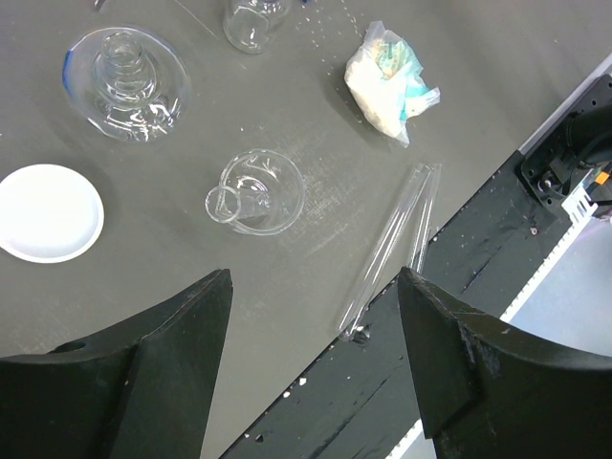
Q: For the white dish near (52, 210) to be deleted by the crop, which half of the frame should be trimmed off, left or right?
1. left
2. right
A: 1.
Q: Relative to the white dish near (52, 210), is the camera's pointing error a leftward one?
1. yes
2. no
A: 2.
